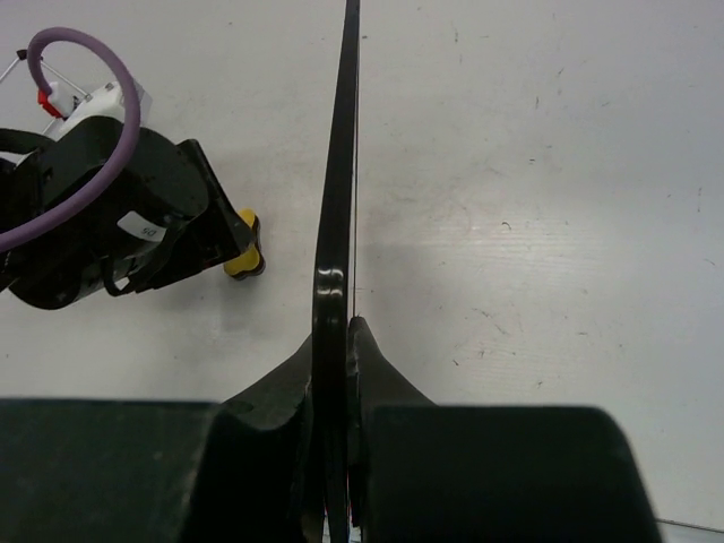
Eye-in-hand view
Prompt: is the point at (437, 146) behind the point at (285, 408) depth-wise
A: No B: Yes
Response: B

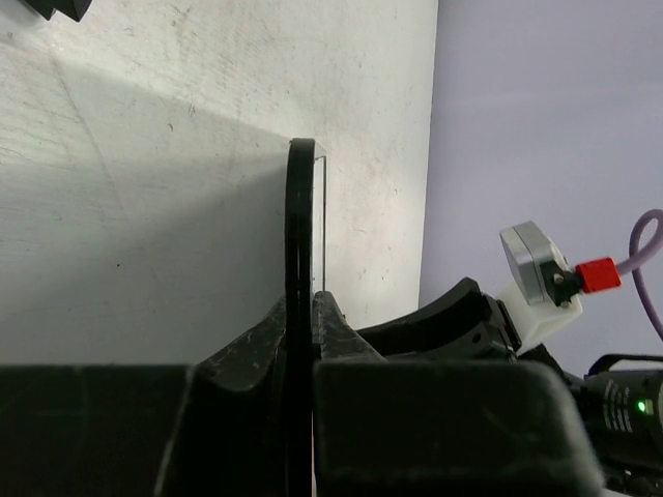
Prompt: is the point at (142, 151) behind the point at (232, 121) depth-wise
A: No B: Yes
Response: A

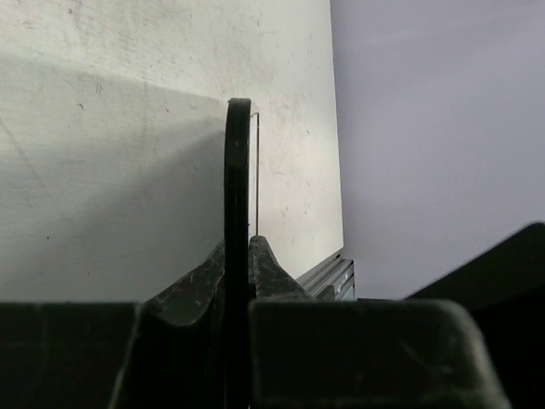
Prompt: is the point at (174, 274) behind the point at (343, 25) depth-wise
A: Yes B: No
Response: B

